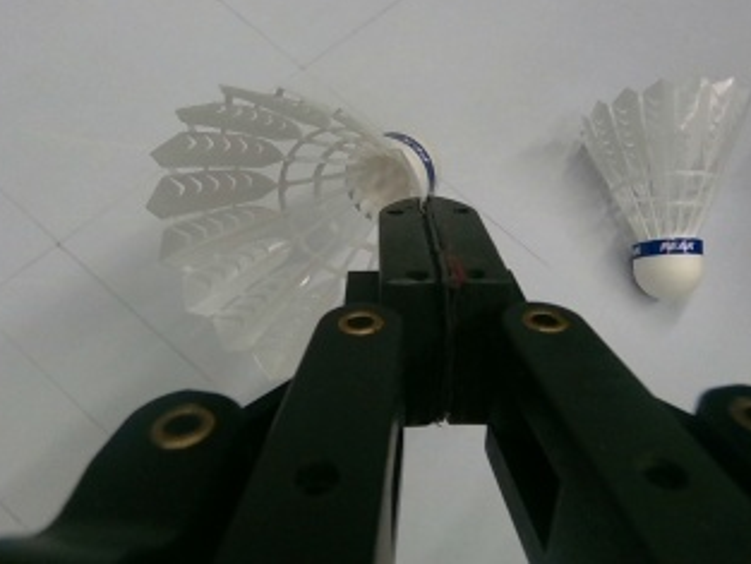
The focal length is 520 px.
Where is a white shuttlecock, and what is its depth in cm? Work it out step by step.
Pixel: (658, 138)
Opposite edges: (593, 161), (713, 194)
Span in the image = √((713 − 593)² + (194 − 161)²) = 124 px
Actual span ≈ 4.7 cm
Depth = focal length × actual span / span in the image = 520 × 4.7 / 124 = 19.7 cm
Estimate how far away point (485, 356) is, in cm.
8.8
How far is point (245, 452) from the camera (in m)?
0.063
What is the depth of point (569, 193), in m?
0.230
